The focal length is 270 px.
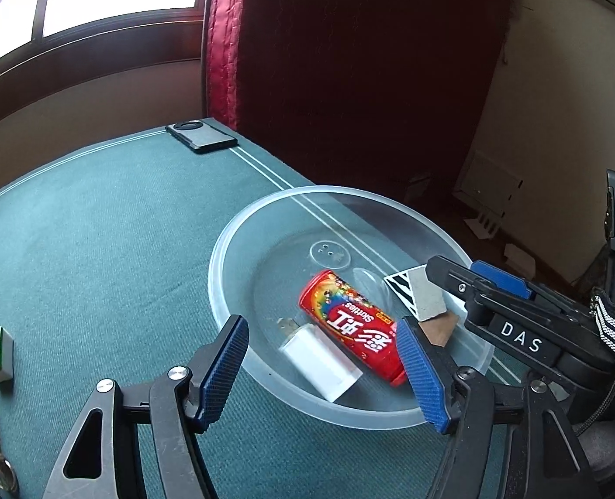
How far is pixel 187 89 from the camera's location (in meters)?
0.548

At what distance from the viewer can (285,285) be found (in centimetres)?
21.6

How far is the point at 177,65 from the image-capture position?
0.494 m

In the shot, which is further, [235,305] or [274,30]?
[274,30]

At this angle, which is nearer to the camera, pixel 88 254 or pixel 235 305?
pixel 235 305

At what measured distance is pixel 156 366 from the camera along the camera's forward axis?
14.4 centimetres

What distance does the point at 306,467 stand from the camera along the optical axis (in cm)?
11.6

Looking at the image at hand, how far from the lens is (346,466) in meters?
0.119

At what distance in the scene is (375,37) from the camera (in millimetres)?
513

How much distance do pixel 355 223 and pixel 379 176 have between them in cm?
68.0

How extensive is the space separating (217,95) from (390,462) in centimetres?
63.3

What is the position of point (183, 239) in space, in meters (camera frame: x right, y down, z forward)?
(-0.115, -0.009, 0.232)

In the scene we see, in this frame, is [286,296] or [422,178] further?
[422,178]

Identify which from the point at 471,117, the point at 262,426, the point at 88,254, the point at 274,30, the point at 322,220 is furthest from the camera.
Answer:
the point at 471,117

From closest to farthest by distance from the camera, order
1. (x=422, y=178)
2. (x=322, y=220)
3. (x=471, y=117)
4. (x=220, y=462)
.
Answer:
1. (x=220, y=462)
2. (x=322, y=220)
3. (x=422, y=178)
4. (x=471, y=117)

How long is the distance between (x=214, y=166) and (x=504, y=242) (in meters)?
1.999

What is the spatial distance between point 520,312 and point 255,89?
514mm

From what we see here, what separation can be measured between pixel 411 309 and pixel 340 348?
0.227 ft

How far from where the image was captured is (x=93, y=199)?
0.251 metres

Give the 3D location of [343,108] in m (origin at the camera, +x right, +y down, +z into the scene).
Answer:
(0.085, -0.351, 0.605)

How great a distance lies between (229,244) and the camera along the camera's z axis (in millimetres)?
190

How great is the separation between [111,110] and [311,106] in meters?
0.484

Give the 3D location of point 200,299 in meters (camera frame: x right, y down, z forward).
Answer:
(-0.081, 0.037, 0.190)
